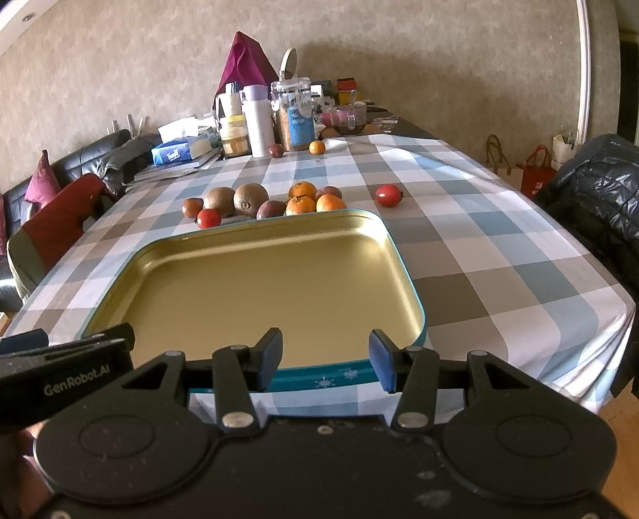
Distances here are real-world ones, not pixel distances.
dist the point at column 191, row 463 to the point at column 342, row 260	0.3 meters
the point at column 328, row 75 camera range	1.5 meters
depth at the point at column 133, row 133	1.6 meters
